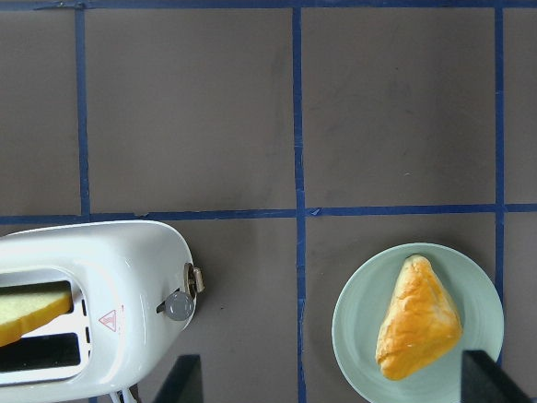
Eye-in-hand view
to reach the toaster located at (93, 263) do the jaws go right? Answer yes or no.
No
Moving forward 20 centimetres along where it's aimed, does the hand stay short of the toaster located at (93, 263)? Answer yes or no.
No
